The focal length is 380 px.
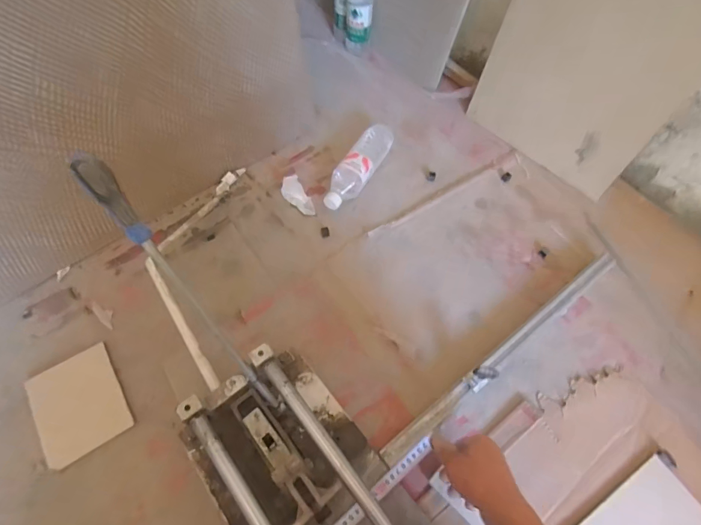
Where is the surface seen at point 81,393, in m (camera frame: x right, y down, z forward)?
(-0.398, 0.194, 0.567)

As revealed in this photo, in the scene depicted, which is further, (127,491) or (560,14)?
(560,14)

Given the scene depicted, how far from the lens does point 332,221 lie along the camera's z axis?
74.0 cm

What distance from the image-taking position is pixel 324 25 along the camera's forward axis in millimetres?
963

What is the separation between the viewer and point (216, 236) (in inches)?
28.06

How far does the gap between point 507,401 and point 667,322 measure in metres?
0.32

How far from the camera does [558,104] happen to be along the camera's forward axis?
74.6 cm

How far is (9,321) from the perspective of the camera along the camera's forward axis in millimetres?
619

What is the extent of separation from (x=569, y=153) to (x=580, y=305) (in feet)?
1.01

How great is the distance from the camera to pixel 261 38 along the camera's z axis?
66.6cm

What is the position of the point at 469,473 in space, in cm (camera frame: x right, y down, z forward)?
(13.1, 23.2, 42.2)

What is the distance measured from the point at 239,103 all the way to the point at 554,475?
0.79m

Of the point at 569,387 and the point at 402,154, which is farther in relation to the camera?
the point at 402,154

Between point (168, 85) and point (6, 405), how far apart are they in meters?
0.54

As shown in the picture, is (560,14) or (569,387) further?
(560,14)

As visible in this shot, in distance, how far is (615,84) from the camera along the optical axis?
668 millimetres

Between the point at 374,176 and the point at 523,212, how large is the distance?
0.31 m

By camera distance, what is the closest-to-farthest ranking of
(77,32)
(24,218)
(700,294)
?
(77,32) → (24,218) → (700,294)

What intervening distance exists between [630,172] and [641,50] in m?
0.23

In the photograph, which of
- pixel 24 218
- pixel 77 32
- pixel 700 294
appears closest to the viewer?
pixel 77 32

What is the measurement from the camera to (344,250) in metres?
0.71

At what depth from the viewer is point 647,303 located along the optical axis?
653 mm

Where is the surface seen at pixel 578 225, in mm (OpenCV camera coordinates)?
(434, -70, 729)
